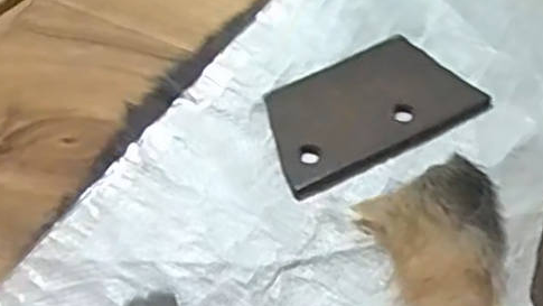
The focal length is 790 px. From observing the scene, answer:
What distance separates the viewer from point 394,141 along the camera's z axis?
0.589m

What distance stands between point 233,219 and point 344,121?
0.401 feet

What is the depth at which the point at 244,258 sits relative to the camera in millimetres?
517

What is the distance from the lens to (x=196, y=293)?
19.53 inches

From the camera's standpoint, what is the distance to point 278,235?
52.9 centimetres

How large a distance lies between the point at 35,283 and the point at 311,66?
266 mm

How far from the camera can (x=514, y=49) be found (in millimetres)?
644

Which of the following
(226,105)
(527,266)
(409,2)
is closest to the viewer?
(527,266)

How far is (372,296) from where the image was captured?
502 millimetres

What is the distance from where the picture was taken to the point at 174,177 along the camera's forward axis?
558 millimetres

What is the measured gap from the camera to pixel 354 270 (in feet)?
1.692

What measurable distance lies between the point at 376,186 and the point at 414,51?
143mm

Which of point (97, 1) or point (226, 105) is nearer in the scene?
point (226, 105)

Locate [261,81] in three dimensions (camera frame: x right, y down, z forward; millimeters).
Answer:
(-8, -56, 615)

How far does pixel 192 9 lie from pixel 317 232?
251mm

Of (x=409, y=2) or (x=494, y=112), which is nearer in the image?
(x=494, y=112)

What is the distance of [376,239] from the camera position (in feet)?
1.729

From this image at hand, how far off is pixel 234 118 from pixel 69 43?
166 mm

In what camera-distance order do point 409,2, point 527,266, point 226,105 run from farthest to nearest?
point 409,2 → point 226,105 → point 527,266

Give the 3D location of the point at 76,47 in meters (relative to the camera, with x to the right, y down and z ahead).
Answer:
(-0.160, -0.087, 0.657)

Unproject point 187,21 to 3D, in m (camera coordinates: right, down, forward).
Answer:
(-0.071, -0.111, 0.673)

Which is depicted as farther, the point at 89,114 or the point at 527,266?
the point at 89,114

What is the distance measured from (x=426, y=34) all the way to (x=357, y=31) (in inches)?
2.26
